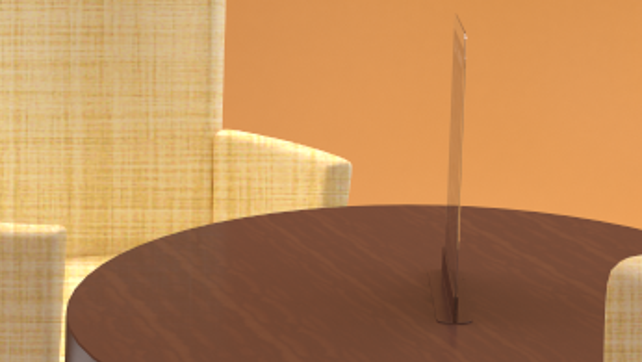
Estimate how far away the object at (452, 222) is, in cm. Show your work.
Opposite edges: (454, 26), (460, 324)
Actual span ≈ 35.9 cm
Span in pixels = sqrt((460 - 454)^2 + (324 - 26)^2) = 298 px
Focal length ≈ 1650 px
Depth = focal length * actual span / span in pixels = 1650 * 35.9 / 298 = 198.8 cm
